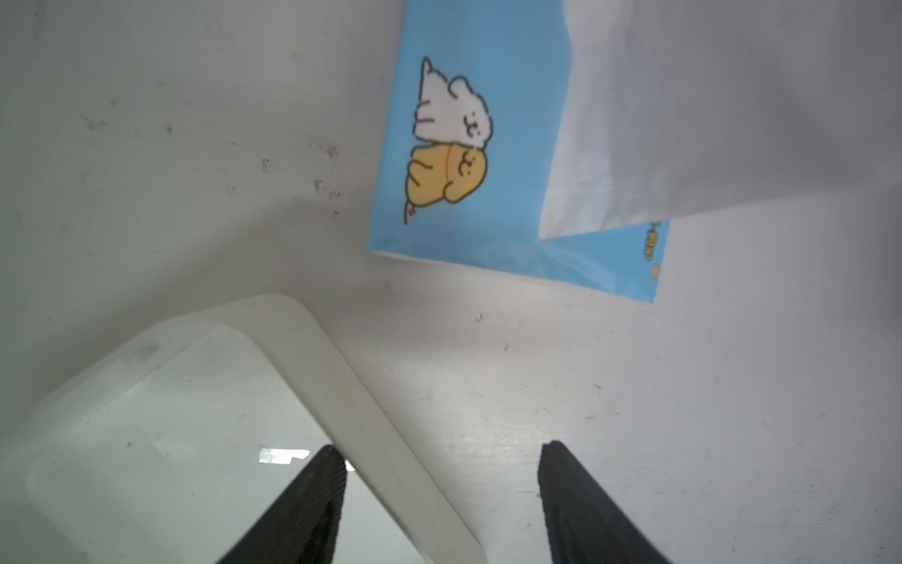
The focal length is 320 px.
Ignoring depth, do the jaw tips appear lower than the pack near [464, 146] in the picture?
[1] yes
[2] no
1
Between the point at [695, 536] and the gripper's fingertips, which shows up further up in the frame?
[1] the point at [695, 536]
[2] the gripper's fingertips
2
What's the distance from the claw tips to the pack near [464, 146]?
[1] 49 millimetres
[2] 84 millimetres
2
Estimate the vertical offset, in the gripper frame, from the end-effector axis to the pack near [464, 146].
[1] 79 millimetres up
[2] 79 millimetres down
1
